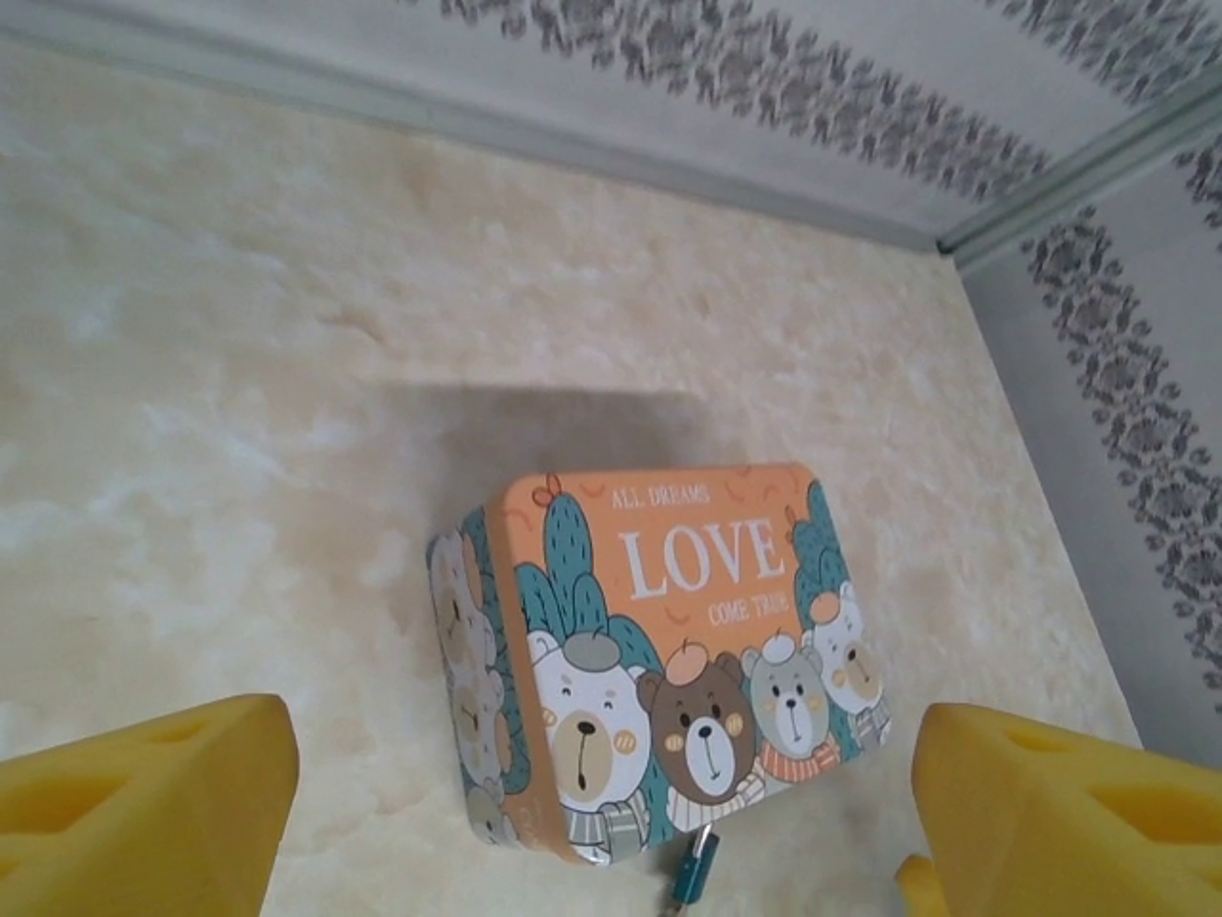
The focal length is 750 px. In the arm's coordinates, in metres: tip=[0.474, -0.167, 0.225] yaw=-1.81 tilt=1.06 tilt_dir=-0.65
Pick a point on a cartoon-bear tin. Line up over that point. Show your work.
Cartoon-bear tin: at (659, 663)
Spot straight below the gripper: (236, 803)
Offset right in the picture ≈ 0.117 m
Offset up in the picture ≈ 0.047 m
Picture right, in the arm's axes = (cos(yaw), sin(yaw)) = (cos(-1.81), sin(-1.81)) = (-0.237, -0.972)
Picture up, in the arm's axes = (-sin(yaw), cos(yaw)) = (0.972, -0.237)
Move = offset right · picture right + offset up · picture up = 0.117 · (-0.237, -0.972) + 0.047 · (0.972, -0.237) = (0.018, -0.125) m
New position = tip + move = (0.474, -0.167) + (0.018, -0.125) = (0.492, -0.292) m
Length of the move = √(0.018² + (-0.125)²) = 0.126 m
Lined up already (within 0.02 m)? 0.126 ≥ 0.02, so no
